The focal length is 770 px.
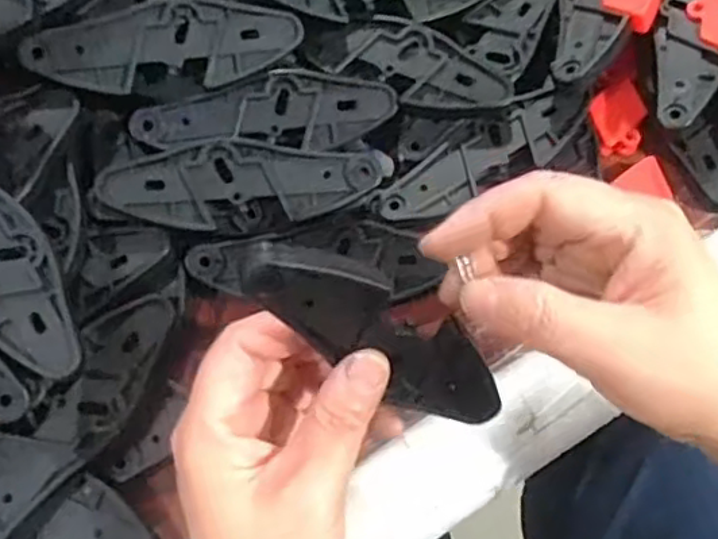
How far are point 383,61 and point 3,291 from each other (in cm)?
20.6

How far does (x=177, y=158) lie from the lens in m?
0.354

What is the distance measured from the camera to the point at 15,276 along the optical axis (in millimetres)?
320

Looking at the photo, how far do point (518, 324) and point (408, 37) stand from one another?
0.195 metres

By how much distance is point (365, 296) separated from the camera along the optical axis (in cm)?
26.2

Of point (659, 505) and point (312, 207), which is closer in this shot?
point (312, 207)

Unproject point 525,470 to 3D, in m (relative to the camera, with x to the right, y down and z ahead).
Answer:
(0.076, 0.091, 0.344)

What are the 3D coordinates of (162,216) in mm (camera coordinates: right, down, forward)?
(-89, -24, 352)

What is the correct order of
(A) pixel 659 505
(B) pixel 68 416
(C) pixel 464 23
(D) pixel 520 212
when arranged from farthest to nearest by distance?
(A) pixel 659 505, (C) pixel 464 23, (B) pixel 68 416, (D) pixel 520 212

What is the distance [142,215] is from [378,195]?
0.110m

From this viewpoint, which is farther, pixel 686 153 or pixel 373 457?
pixel 686 153

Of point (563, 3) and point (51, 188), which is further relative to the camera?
point (563, 3)

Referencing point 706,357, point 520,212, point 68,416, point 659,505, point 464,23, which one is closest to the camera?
point 706,357

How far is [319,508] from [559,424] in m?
0.134

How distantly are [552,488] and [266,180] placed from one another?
0.307 m

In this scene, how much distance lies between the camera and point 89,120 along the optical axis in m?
0.377

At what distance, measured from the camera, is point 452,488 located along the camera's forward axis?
337 millimetres

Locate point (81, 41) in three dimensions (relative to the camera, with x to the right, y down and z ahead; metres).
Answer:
(-0.126, -0.103, 0.357)

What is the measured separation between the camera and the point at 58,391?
327mm

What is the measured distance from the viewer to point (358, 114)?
38.5cm

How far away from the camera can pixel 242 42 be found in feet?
1.231

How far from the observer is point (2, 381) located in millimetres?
309

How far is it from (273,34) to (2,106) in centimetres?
12.9
